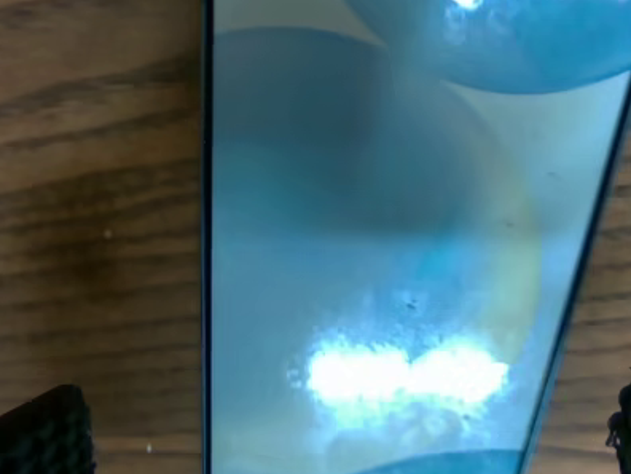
What left-right and up-down translation of the end effector aligns it with the phone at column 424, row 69, leaving depth alone? Use a full sentence.
Along its own axes, the gripper should go toward the phone by 1.5 centimetres right and 5.8 centimetres up.

Find the distance between the phone and the camera. Tell me briefly.
The camera depth at the phone is 8.8 centimetres.

